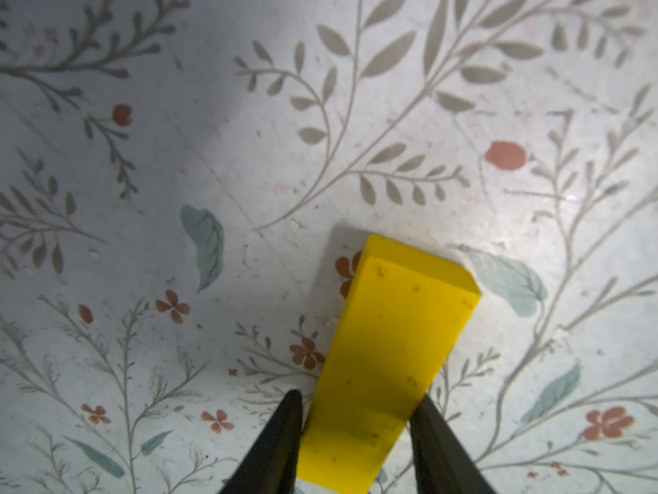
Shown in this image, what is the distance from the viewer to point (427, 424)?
0.074m

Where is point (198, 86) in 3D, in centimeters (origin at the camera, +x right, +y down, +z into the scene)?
(-3.2, -3.7, 7.1)

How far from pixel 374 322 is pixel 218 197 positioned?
0.177ft

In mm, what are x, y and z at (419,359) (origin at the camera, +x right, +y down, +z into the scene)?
(24, 28, 72)

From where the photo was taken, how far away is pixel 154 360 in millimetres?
114

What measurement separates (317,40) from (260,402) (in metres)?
0.114

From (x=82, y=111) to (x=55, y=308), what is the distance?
74mm

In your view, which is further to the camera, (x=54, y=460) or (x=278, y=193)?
(x=54, y=460)

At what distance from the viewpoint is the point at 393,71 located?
0.060m

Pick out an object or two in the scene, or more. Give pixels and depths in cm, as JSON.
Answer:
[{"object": "yellow block", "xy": [385, 341], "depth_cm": 7.2}]

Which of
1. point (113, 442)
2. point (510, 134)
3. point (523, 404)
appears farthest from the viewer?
point (113, 442)

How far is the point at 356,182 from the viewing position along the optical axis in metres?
0.071

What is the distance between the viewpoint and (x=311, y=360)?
0.098 metres

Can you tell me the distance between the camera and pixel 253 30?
2.50 inches

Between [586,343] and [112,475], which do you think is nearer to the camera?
[586,343]

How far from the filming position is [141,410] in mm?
128

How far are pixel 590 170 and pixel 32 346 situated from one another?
7.92 inches

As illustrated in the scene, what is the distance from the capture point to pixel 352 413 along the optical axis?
0.084m
